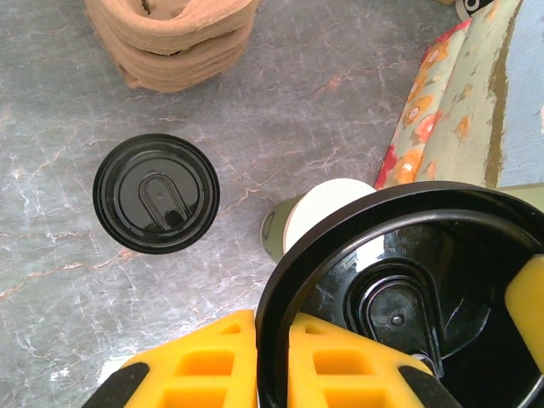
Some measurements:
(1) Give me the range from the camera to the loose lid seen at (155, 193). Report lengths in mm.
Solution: Around 261 millimetres.
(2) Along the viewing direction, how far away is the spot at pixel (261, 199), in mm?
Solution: I'd estimate 331 millimetres.
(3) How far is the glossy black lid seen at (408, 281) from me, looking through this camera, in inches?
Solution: Looks like 4.1 inches.
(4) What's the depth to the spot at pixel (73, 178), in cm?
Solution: It's roughly 28.1 centimetres from the lens.
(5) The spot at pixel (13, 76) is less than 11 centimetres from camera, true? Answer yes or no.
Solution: no
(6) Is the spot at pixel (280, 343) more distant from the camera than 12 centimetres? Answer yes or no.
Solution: no
